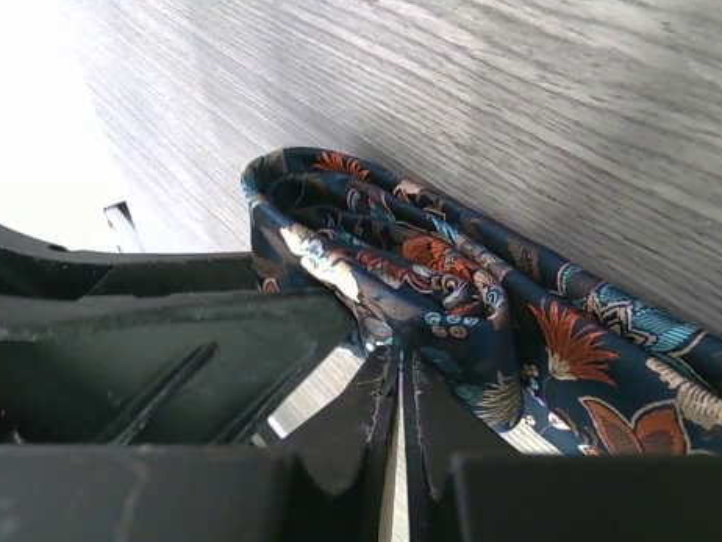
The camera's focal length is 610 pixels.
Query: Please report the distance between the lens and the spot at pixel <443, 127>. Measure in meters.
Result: About 0.137 meters
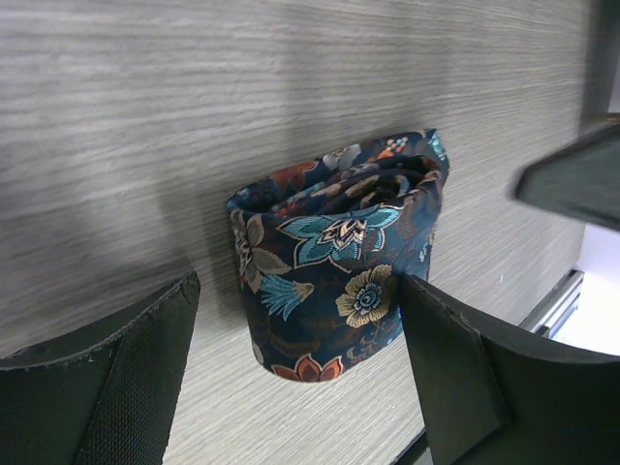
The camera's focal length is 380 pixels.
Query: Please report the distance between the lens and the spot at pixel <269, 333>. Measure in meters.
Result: About 0.139 meters
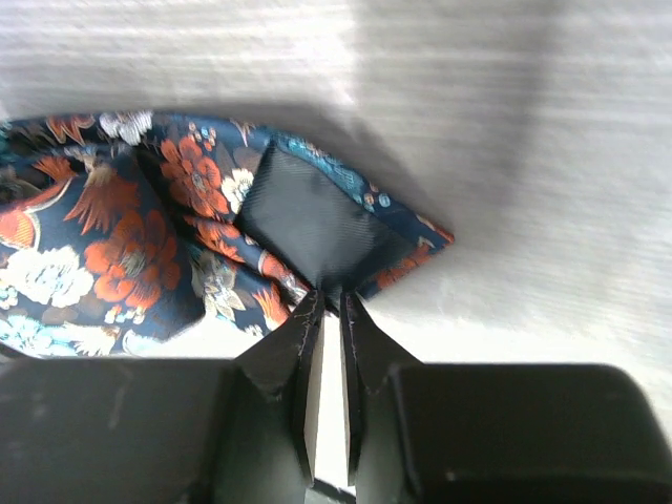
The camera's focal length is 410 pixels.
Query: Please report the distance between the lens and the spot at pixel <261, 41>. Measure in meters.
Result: About 0.106 meters
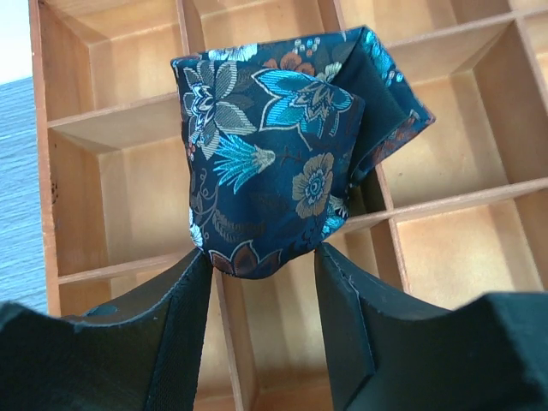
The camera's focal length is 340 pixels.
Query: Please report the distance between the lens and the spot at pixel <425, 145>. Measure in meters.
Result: About 0.203 meters
